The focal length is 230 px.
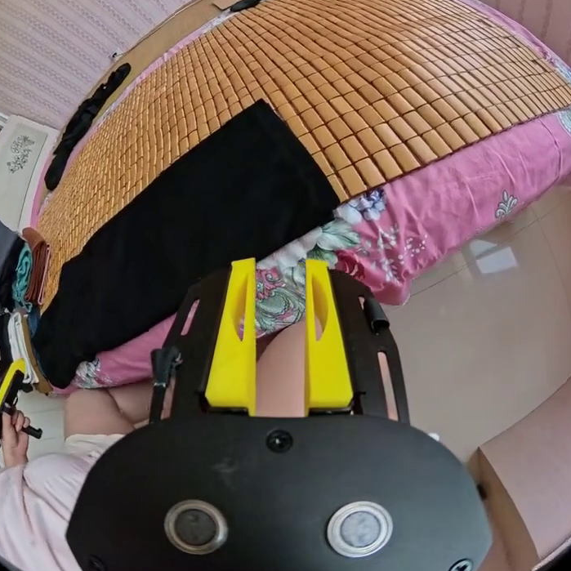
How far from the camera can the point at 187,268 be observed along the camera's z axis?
285 millimetres

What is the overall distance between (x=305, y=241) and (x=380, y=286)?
9.6 cm

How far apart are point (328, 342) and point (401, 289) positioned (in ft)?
0.679

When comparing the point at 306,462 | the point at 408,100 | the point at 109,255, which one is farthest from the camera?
the point at 109,255

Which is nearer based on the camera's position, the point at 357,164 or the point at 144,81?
the point at 357,164

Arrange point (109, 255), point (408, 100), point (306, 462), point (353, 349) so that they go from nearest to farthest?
1. point (306, 462)
2. point (353, 349)
3. point (408, 100)
4. point (109, 255)

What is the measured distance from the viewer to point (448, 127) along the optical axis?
7.30 inches

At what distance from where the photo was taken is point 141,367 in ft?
1.140

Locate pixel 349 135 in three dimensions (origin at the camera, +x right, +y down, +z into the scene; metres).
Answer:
(0.077, -0.176, 0.229)

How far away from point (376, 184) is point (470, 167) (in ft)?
0.381

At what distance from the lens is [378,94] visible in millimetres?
218

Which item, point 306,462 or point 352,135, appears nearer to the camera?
point 306,462

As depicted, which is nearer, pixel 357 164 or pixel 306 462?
pixel 306 462

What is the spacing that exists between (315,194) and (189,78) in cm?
47.9

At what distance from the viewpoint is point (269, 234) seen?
0.249 meters

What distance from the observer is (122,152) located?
420 millimetres

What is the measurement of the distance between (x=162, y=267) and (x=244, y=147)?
20.5 cm

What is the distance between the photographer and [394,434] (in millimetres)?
47

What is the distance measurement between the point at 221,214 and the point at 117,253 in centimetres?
23.1

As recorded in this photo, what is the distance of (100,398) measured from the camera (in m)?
0.422

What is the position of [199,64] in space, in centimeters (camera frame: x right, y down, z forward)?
(-21.0, -52.7, 36.6)

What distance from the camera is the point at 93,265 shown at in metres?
0.358

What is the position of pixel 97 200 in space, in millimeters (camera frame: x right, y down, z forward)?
(-477, -203, 435)
